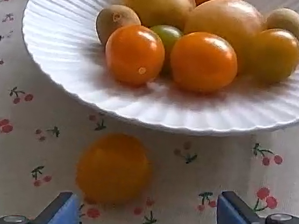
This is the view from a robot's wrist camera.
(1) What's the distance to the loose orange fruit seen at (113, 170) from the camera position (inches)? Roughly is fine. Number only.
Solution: 7
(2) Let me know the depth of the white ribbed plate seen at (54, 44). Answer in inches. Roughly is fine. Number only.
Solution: 9
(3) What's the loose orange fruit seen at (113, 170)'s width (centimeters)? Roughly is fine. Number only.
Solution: 4
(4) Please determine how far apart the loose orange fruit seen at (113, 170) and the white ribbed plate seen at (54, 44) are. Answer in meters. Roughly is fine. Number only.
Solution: 0.09
